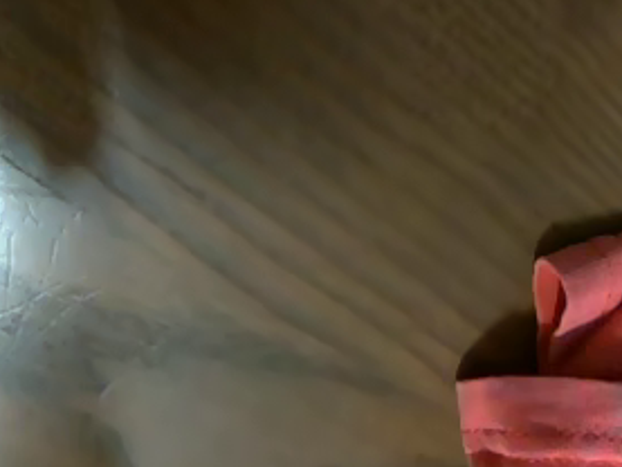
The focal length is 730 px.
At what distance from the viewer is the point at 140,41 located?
130 mm

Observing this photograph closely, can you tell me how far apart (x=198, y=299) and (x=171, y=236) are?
0.017m

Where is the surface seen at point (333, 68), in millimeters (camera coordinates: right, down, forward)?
(4, -31, 140)

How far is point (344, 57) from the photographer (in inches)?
5.51

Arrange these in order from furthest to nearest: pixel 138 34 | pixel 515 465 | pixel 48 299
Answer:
pixel 515 465 → pixel 48 299 → pixel 138 34

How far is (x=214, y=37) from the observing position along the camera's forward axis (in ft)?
0.435

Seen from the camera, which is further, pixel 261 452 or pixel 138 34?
pixel 261 452

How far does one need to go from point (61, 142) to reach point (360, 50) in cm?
5.9

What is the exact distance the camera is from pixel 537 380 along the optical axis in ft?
0.555

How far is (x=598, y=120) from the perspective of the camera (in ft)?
0.520

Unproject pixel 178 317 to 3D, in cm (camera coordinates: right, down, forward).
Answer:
(-2.9, 1.8, 15.8)

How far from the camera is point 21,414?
6.34 inches

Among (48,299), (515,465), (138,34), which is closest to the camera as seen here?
(138,34)

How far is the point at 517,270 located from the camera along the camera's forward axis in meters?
0.172

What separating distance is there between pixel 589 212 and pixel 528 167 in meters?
0.021

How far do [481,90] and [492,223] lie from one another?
0.031 m

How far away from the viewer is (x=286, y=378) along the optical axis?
172 mm

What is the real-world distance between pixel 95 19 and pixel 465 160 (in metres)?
0.079

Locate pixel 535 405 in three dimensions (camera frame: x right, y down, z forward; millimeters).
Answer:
(51, 39, 169)

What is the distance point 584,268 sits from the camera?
0.168 m

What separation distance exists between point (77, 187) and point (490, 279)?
9.5 centimetres

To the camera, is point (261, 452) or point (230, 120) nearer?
point (230, 120)
